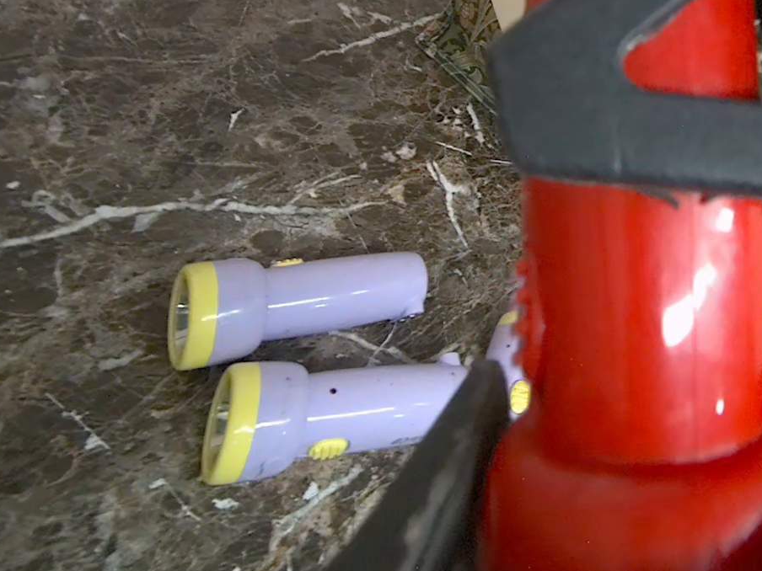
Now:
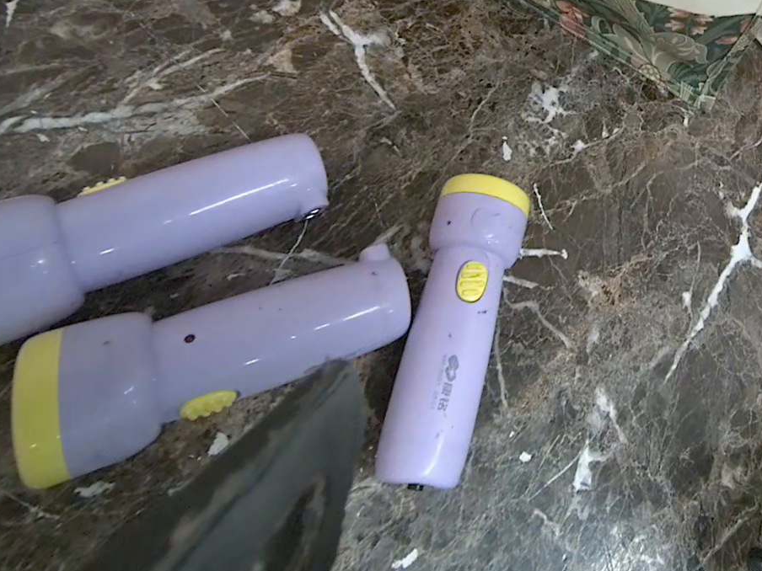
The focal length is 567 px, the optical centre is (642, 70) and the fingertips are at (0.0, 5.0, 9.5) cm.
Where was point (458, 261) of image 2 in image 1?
[511, 378]
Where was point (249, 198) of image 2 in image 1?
[376, 295]
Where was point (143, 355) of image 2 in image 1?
[304, 396]
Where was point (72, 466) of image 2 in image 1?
[243, 472]
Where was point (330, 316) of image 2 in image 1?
[420, 400]
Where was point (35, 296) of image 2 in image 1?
[242, 333]
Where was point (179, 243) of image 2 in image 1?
[327, 318]
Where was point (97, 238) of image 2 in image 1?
[284, 301]
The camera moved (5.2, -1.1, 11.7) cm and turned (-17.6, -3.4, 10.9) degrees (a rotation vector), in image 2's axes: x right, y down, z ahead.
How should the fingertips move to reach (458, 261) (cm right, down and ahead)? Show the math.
Same point in image 1: (511, 378)
Lens distortion: small
Corrected for the turn = (511, 378) rotated by (17.6, 3.4, -10.9) degrees = (596, 192)
Shift in x = 596 − 458 = 138 px
Pixels from centre = 596 − 642 = -46 px
Depth = (focal length × move right − pixels from centre × move ahead) / shift = (567 × 5.2 − (-46) × 11.7) / 138 = (2948.4 − (-538.2)) / 138 = 3486.6 / 138 = 25.3 cm
Right of the camera ≈ -8.2 cm
Down from the camera ≈ 8.0 cm
From the fingertips = (right, down, depth) − fingertips = (-8.2, 8.0, 25.3) − (0.0, 5.0, 9.5) = (-8.2, 3.0, 15.8) cm
Between the fingers? no
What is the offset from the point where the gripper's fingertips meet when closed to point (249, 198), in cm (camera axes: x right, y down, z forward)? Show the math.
Same point in image 1: (376, 295)
Lens distortion: small
Corrected for the turn = (376, 295) rotated by (17.6, 3.4, -10.9) degrees = (461, 146)
Shift in x = 461 − 249 = 212 px
Pixels from centre = 461 − 642 = -181 px
Depth = (focal length × move right − pixels from centre × move ahead) / shift = (567 × 5.2 − (-181) × 11.7) / 212 = (2948.4 − (-2117.7)) / 212 = 5066.1 / 212 = 23.9 cm
Right of the camera ≈ -16.6 cm
Down from the camera ≈ 5.0 cm
From the fingertips = (right, down, depth) − fingertips = (-16.6, 5.0, 23.9) − (0.0, 5.0, 9.5) = (-16.6, 0.0, 14.4) cm
Between the fingers? no
